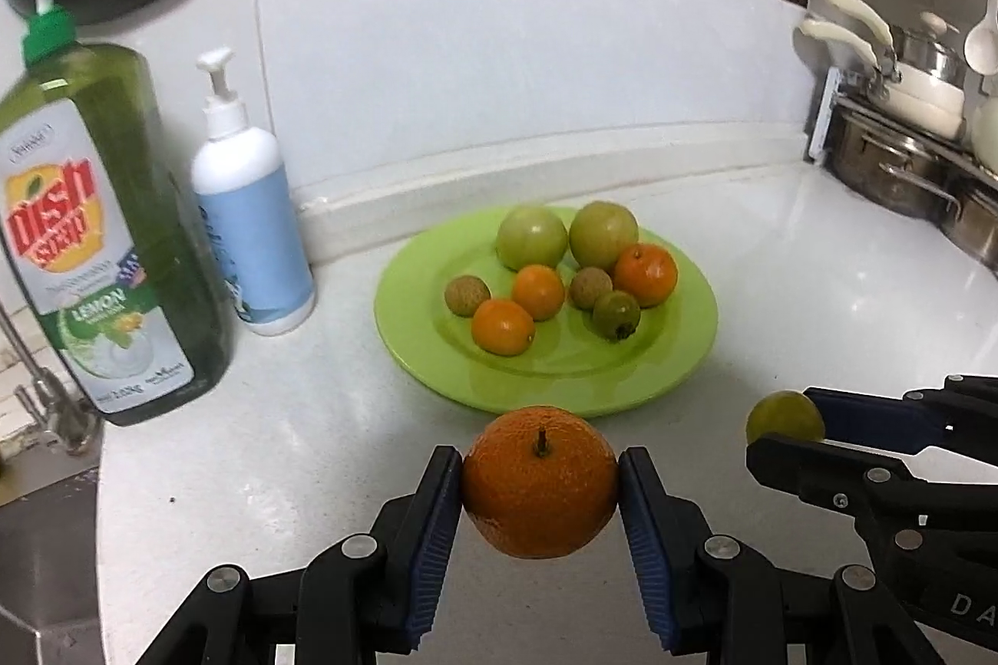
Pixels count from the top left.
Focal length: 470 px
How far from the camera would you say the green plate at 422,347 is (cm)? 26.1
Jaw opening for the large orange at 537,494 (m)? 0.038
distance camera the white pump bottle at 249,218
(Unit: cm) 22.7
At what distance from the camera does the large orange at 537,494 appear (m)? 0.102
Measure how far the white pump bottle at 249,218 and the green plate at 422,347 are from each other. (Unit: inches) 5.1
